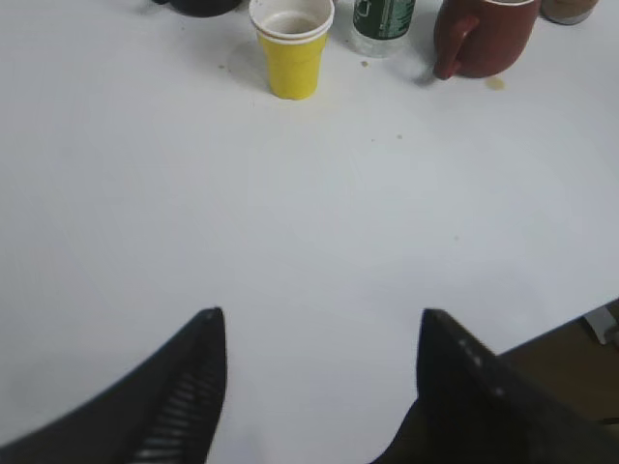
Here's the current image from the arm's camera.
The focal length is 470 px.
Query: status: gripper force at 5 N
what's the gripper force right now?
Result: 5 N
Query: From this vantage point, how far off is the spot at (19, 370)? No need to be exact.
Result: 33 cm
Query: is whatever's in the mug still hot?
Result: i can't tell how hot it is from a photo.
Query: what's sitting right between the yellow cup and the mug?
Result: a green and clear container is between them.
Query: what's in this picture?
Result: a white tabletop with a yellow cup, a dark red mug and a few other items along the far edge, with two dark gripper fingers in the foreground.
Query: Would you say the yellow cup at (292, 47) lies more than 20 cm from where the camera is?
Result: Yes
